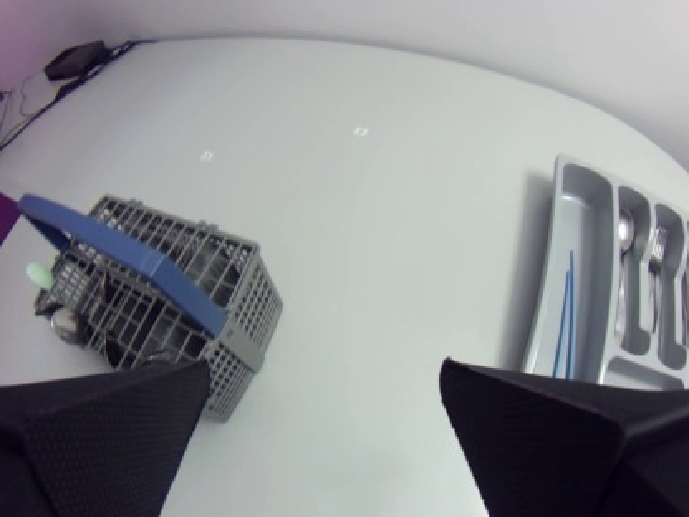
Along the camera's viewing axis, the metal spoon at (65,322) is 11.1 in out.
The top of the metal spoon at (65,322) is 5.1 in above the table.
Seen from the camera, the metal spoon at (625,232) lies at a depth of 14.9 in.
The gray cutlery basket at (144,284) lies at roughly 11.8 in from the camera.
